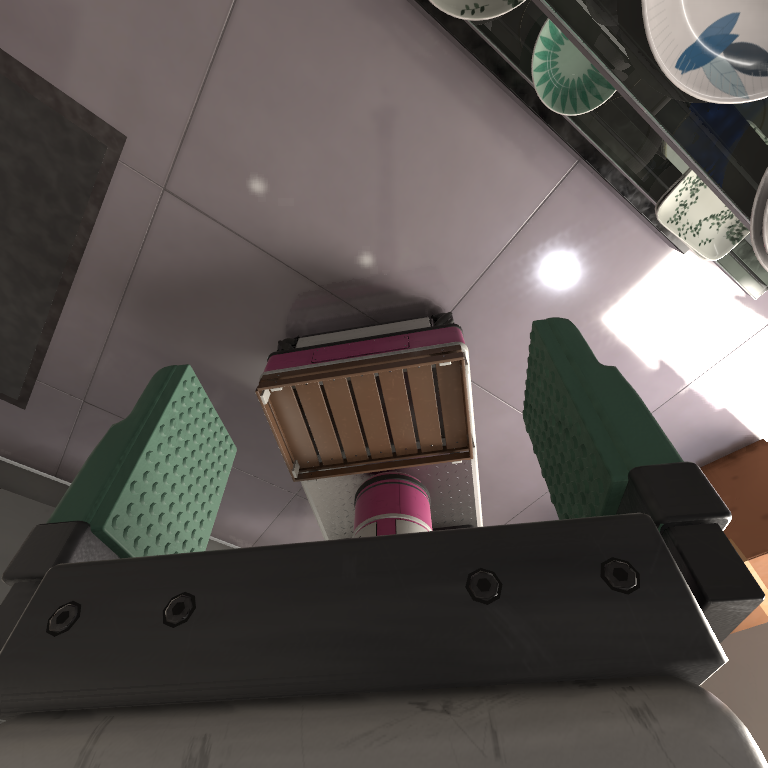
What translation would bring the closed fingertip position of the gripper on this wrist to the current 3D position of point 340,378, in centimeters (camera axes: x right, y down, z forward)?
(-10.3, -1.6, 95.0)

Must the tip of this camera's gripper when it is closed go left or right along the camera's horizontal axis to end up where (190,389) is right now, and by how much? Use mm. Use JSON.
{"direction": "left", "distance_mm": 49}

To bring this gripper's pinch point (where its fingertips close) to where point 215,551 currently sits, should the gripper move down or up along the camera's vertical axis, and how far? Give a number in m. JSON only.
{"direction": "down", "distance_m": 0.024}

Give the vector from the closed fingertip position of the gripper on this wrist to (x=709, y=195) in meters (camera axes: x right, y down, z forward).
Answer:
(0.583, -0.337, 0.638)

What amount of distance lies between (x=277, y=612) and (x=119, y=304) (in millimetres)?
1441

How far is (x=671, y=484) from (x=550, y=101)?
2.594 ft

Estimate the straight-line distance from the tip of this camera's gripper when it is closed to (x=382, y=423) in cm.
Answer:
103.7

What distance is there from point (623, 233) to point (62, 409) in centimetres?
182.2

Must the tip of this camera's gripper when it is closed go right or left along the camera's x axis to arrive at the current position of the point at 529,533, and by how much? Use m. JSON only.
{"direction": "right", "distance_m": 0.026}

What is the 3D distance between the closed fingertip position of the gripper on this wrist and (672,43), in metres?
0.513

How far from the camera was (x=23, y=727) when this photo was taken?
5.4cm

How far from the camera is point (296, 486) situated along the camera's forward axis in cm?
168.2

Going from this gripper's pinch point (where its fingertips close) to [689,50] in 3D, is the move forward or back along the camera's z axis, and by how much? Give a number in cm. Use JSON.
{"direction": "forward", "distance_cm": 28.6}

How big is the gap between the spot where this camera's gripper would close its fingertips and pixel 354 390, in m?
0.973

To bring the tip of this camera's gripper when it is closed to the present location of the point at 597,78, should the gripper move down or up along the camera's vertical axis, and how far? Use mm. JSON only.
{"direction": "up", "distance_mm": 480}

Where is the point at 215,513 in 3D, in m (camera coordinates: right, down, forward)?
(-0.050, 0.038, 0.127)

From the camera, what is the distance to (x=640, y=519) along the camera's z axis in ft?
0.204

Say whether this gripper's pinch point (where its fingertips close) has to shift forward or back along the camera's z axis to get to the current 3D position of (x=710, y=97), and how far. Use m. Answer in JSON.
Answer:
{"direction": "forward", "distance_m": 0.296}

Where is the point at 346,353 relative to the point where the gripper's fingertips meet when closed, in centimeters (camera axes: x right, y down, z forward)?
(-9.1, -8.0, 97.4)

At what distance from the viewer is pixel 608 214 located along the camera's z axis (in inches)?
43.88
